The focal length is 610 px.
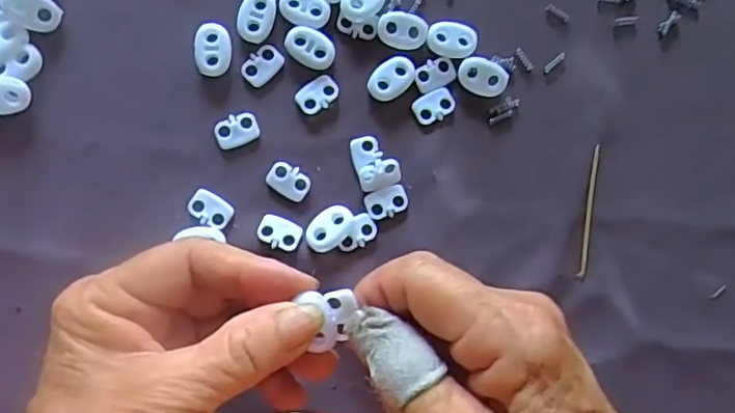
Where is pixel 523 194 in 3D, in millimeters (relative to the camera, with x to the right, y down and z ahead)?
(72, -5, 280)

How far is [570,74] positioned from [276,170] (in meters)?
0.142

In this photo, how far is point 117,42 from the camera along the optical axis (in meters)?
0.264

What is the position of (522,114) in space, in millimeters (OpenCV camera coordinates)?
(71, -42, 280)

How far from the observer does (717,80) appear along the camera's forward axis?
28.7cm

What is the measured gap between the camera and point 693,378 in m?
0.288

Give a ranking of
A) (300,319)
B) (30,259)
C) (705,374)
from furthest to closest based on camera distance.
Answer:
(705,374) → (30,259) → (300,319)

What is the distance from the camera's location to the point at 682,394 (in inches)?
11.34

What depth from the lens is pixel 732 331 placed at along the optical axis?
28.7cm

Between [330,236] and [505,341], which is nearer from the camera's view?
[505,341]

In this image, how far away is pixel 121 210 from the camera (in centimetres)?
26.1

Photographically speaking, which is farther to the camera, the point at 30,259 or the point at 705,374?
the point at 705,374

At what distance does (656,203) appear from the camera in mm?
285

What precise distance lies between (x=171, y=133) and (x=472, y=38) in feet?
0.458

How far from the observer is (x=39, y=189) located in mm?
258

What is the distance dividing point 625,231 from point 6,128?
277mm

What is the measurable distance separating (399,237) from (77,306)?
0.132 meters

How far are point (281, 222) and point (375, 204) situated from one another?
0.042 m

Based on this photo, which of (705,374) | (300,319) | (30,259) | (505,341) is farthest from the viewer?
(705,374)

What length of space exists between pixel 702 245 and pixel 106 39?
285mm

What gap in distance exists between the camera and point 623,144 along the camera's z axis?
0.924 feet

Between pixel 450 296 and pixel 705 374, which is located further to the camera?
pixel 705 374

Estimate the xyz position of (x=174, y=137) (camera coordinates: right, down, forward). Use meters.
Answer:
(-0.083, -0.030, 0.264)
